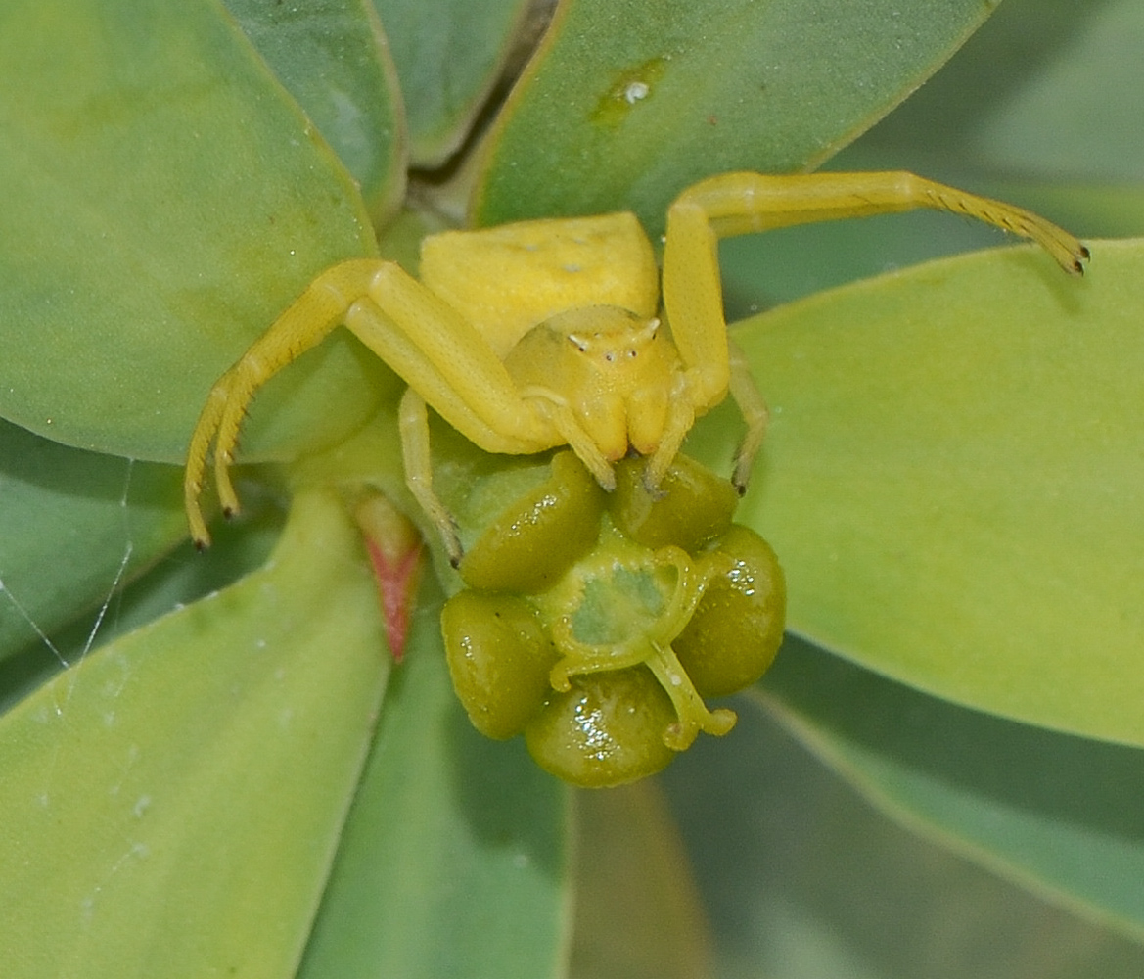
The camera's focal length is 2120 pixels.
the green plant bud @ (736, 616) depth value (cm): 4.6
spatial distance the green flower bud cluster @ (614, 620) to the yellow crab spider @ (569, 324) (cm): 0.7
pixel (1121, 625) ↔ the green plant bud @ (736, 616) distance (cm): 0.8
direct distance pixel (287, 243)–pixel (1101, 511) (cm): 1.8
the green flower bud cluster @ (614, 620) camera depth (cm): 4.5
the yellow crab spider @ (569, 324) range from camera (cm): 4.7
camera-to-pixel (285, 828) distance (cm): 4.7
